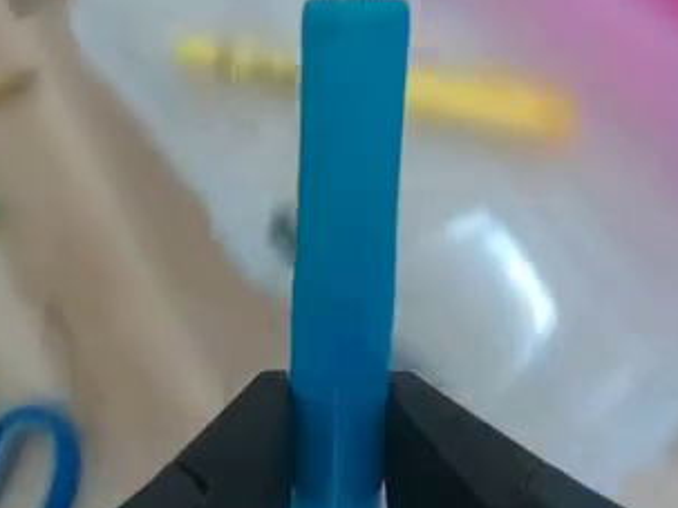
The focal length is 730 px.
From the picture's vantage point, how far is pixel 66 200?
0.251 m

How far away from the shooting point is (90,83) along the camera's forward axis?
0.869 feet

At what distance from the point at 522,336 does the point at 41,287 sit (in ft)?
0.520

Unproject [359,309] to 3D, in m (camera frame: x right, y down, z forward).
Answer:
(0.002, 0.007, 0.095)

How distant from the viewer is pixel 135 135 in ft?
0.844

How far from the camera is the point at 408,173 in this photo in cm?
24.4

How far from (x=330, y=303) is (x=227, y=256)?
15.1cm

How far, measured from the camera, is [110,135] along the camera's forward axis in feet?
0.846

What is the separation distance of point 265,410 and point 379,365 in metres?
0.017

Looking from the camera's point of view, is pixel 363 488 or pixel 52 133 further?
pixel 52 133

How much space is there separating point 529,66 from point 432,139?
0.135 ft

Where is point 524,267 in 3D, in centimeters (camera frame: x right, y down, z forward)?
(5.7, 0.4, 23.3)

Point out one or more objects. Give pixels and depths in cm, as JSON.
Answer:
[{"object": "supply box", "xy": [663, 294], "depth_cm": 22.7}, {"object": "blue pen", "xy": [343, 204], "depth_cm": 9.2}]

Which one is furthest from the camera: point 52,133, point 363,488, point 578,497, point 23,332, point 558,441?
point 52,133

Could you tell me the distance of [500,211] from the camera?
0.238 meters

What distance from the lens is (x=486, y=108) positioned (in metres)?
0.247

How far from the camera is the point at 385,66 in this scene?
8.9 cm

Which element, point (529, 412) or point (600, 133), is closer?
point (529, 412)
